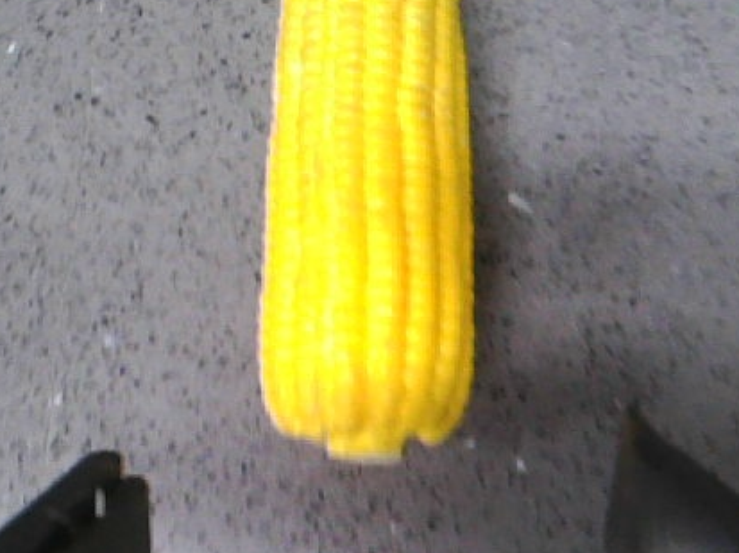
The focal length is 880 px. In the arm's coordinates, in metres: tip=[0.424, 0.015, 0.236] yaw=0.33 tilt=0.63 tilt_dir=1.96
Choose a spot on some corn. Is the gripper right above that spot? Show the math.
Corn: at (369, 280)
Going straight down, the gripper lands at: (398, 512)
Gap right in the image ≈ -0.003 m
Gap up in the image ≈ 0.049 m
Image right, in the arm's axes = (cos(yaw), sin(yaw)) = (cos(0.33), sin(0.33)) = (0.946, 0.324)
Image up, in the arm's axes = (-sin(yaw), cos(yaw)) = (-0.324, 0.946)
Move = gap right × image right + gap up × image up = -0.003 × (0.946, 0.324) + 0.049 × (-0.324, 0.946) = (-0.019, 0.045) m
Goal = tip + move = (0.424, 0.015) + (-0.019, 0.045) = (0.405, 0.060) m
Distance to move = √((-0.019)² + 0.045²) = 0.049 m
Lined up (within 0.02 m)? 0.049 ≥ 0.02, so no
